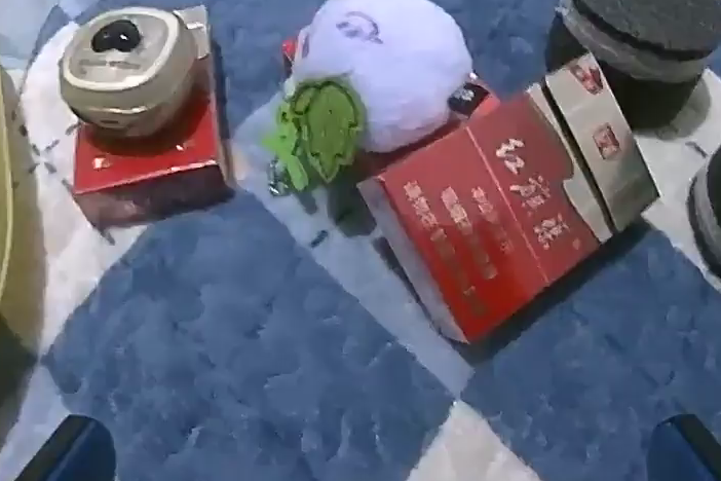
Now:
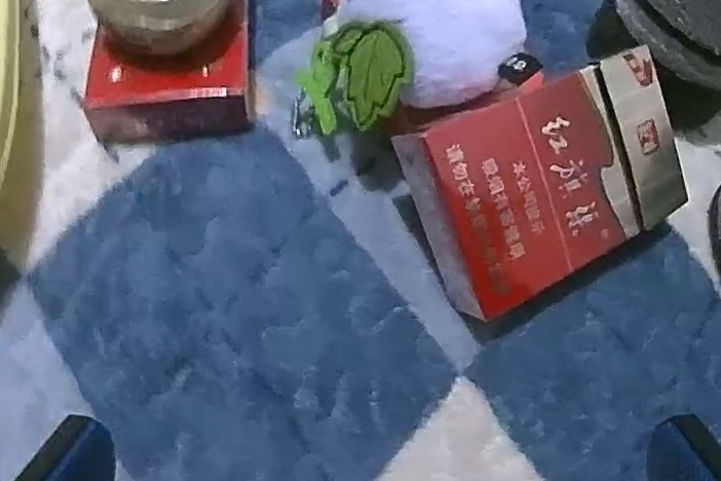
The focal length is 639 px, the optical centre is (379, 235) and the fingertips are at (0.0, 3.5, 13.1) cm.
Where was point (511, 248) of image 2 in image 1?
[483, 271]
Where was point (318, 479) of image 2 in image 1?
out of view
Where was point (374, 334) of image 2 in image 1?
[369, 371]
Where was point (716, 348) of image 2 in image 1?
[712, 337]
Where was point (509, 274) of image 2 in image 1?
[486, 296]
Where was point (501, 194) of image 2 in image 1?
[465, 221]
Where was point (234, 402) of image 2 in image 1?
[246, 450]
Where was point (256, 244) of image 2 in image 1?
[249, 302]
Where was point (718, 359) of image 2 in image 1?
[716, 347]
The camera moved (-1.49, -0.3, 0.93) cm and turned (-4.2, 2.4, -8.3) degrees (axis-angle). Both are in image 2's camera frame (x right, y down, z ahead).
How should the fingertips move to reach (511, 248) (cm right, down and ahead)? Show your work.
Match in image 1: (483, 271)
Lens distortion: small
With the camera's turn undone = (483, 271) rotated by (4.2, -2.4, 8.3) degrees = (453, 237)
Parallax in x = 453 - 511 = -58 px
Pixels from centre = 453 - 379 = 74 px
Depth = (focal length * move right - pixels from centre * move ahead) / parallax = (639 * (-1.49) - 74 * 0.93) / (-58) = (-952.11 - 68.82) / (-58) = -1020.93 / (-58) = 17.6 cm
Right of the camera = (x - centre x) * depth / focal length = (511 - 379) * 17.6 / 639 = 3.6 cm
Down from the camera = (y - centre y) * depth / focal length = (248 - 235) * 17.6 / 639 = 0.4 cm
Offset = (right, down, depth) - fingertips = (3.6, 0.4, 17.6) - (0.0, 3.5, 13.1) = (3.6, -3.1, 4.5) cm
If I closed now, would that point be between the fingertips? no
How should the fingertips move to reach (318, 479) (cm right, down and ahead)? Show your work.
Match in image 1: out of view, so can't triangulate
Estimated depth ≈ 17.0 cm
Right of the camera ≈ -1.7 cm
Down from the camera ≈ 6.9 cm
Offset = (right, down, depth) - fingertips = (-1.7, 6.9, 17.0) - (0.0, 3.5, 13.1) = (-1.7, 3.4, 3.9) cm
If I closed now, would that point be between the fingertips? no
